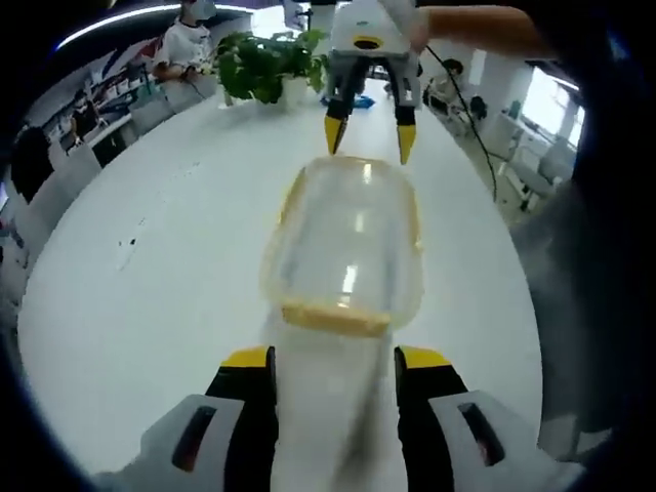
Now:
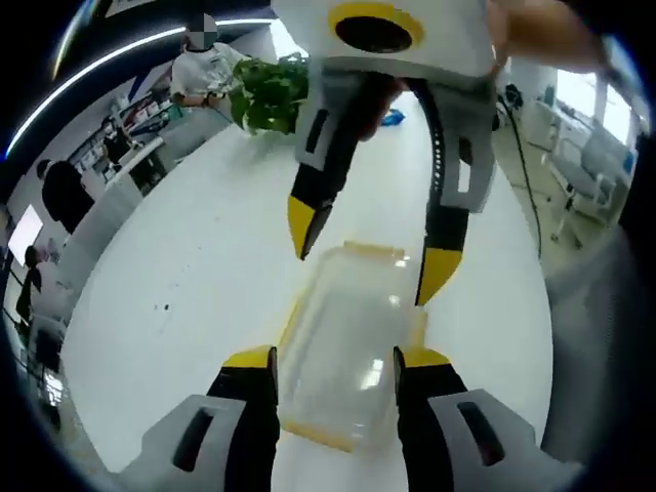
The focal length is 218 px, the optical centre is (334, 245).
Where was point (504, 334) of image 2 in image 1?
[480, 257]
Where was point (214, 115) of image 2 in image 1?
[189, 90]
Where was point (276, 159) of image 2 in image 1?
[253, 123]
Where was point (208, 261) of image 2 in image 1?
[184, 196]
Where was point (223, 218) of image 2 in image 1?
[201, 164]
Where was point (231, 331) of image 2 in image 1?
[206, 252]
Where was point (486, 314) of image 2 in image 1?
[459, 239]
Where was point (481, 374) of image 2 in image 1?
[468, 287]
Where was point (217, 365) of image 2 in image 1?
[188, 289]
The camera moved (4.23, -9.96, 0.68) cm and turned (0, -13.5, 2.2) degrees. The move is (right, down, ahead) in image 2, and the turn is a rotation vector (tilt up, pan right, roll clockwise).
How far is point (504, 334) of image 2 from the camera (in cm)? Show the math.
In image 1: (480, 257)
Lens distortion: too large to triangulate
Estimated depth ~ 18.5 cm
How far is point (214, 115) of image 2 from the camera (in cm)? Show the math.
In image 1: (189, 90)
Lens distortion: too large to triangulate
Estimated depth ~ 95.8 cm
